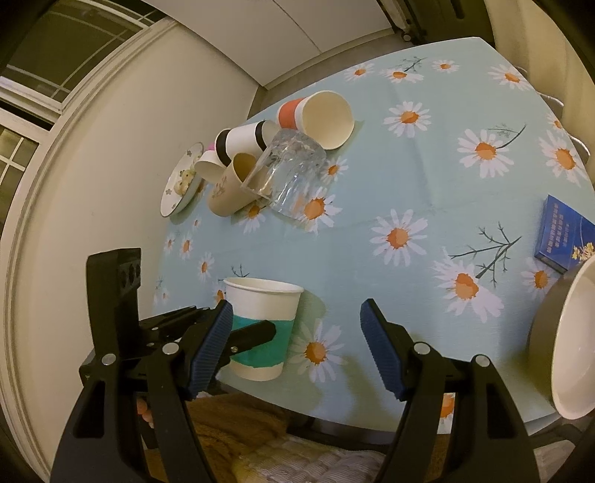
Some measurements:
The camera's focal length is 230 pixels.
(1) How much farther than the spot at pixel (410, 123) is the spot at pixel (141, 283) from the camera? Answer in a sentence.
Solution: How much farther the spot at pixel (141, 283) is than the spot at pixel (410, 123) from the camera: 0.465 meters.
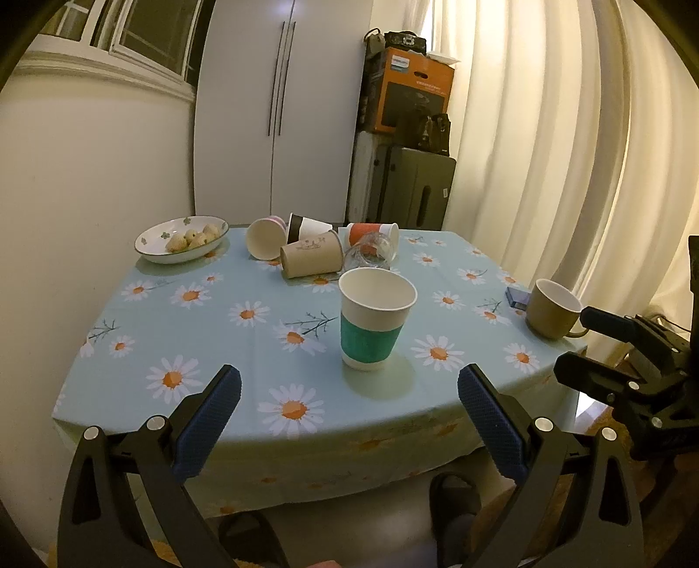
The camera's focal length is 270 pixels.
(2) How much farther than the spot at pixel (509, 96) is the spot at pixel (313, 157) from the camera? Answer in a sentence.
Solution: How much farther the spot at pixel (313, 157) is than the spot at pixel (509, 96) from the camera: 0.694 meters.
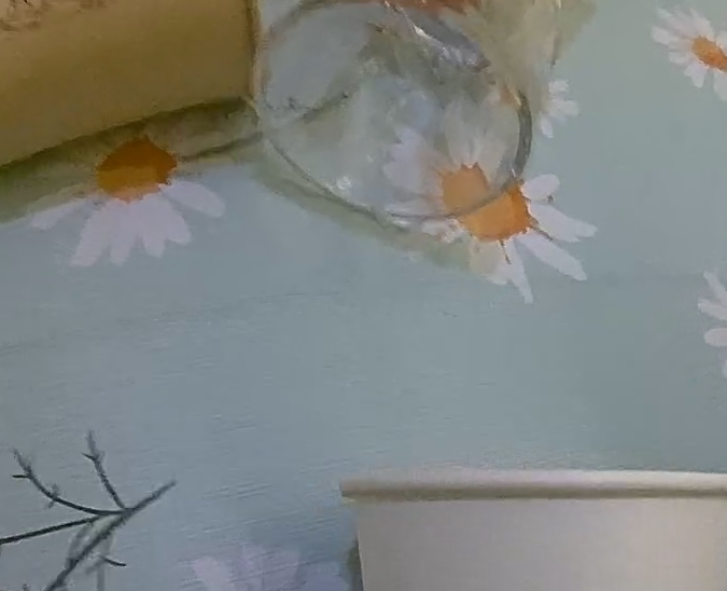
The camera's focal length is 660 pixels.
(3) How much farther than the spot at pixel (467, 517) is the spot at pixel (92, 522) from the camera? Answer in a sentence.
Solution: How much farther the spot at pixel (92, 522) is than the spot at pixel (467, 517) from the camera: 0.057 meters.
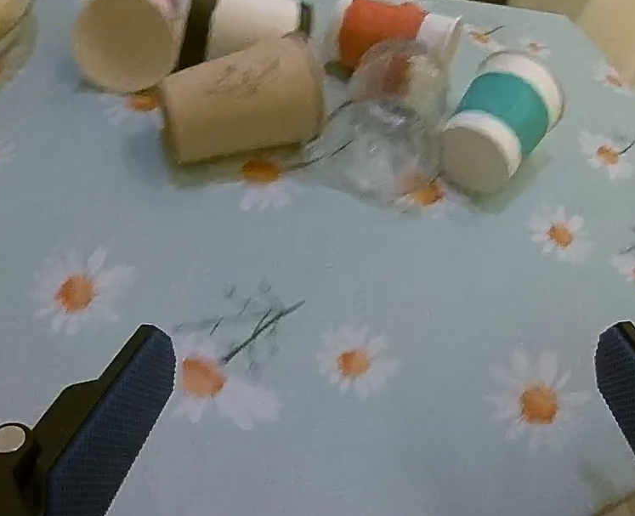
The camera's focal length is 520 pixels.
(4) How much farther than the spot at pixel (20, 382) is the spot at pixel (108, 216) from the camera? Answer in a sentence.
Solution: How much farther the spot at pixel (108, 216) is than the spot at pixel (20, 382) from the camera: 0.062 meters.
